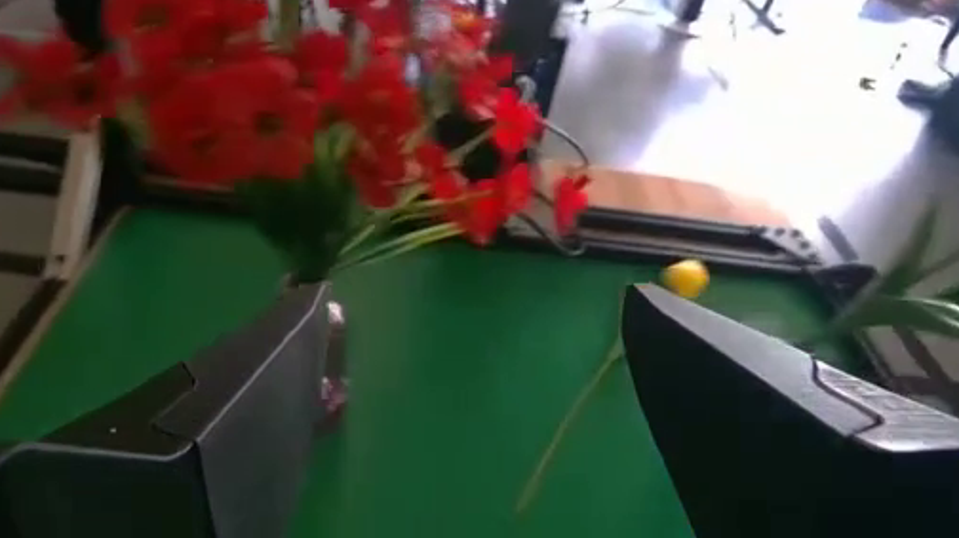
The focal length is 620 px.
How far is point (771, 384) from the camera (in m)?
0.069
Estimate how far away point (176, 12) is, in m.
0.234
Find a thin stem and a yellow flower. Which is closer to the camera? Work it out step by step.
Thin stem: at (547, 457), depth ≈ 46.0 cm
Yellow flower: at (684, 276), depth ≈ 59.4 cm
Depths: 46.0 < 59.4
Closer to the camera: thin stem
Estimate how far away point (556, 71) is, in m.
2.149
